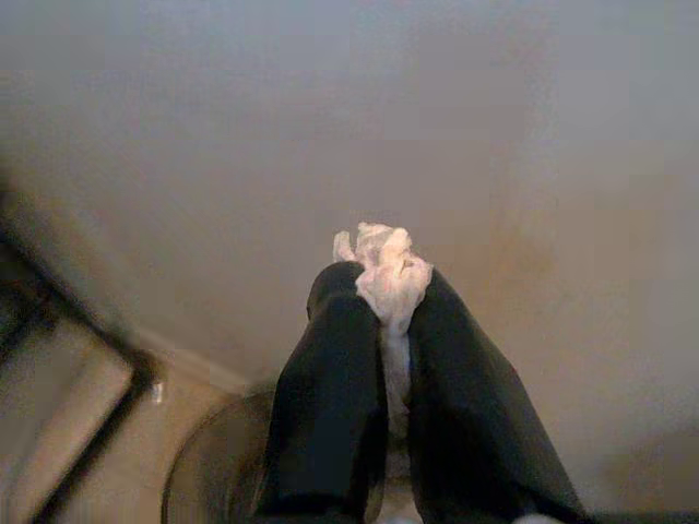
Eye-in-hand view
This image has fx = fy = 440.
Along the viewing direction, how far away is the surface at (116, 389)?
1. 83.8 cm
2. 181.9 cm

1

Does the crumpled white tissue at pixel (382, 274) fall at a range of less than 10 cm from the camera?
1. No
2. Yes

2

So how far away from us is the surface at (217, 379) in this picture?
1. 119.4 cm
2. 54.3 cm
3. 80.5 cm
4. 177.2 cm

3

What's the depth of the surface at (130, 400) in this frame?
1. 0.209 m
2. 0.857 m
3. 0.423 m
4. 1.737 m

2

